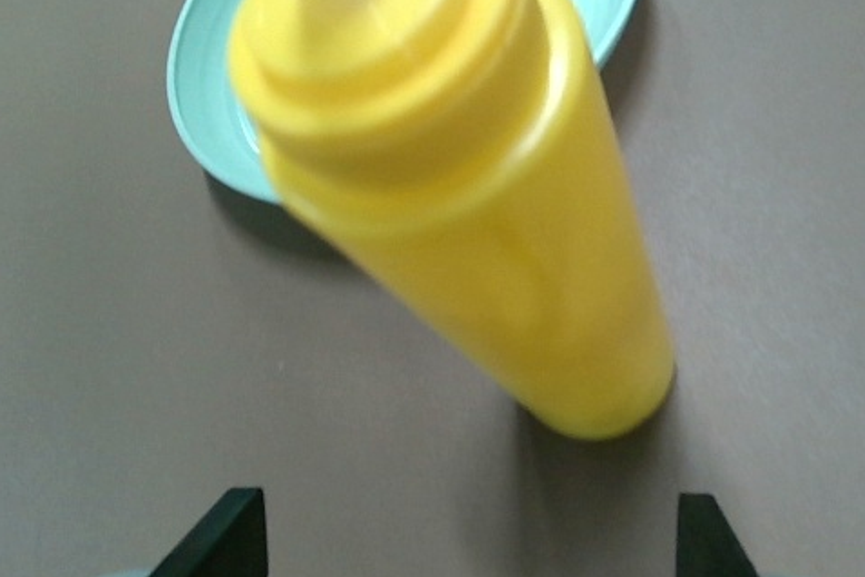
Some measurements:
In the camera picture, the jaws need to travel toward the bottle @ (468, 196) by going up.
